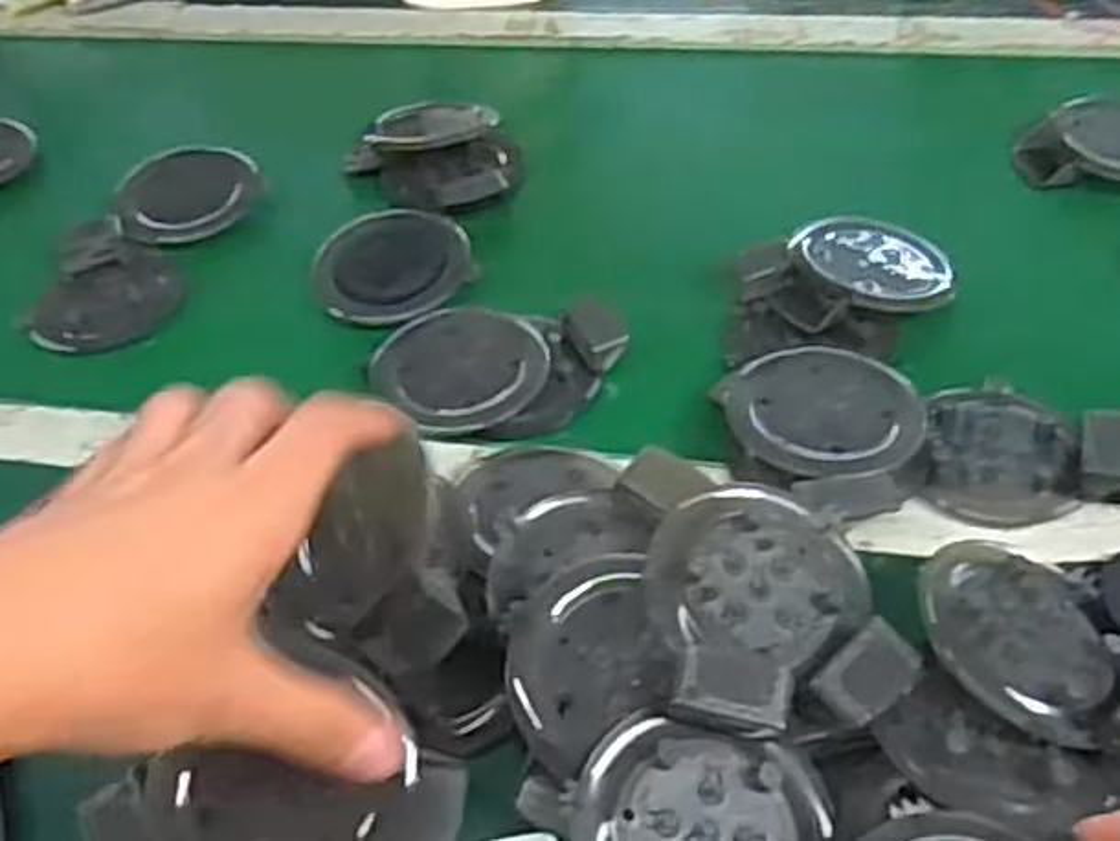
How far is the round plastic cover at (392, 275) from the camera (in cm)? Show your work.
Edges: (311, 269), (474, 268)
True size: about 9.3 cm
Size in the image = sqrt((474 - 311)^2 + (269 - 268)^2) = 163 px
Focal length: about 1120 px
Distance from the camera = focal length * true size / size in the image = 1120 * 9.3 / 163 = 63.9 cm
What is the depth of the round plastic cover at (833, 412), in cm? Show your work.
Edges: (722, 411), (926, 411)
True size: about 9.6 cm
Size in the image = 926 - 722 = 204 px
Distance from the camera = focal length * true size / size in the image = 1120 * 9.6 / 204 = 52.7 cm
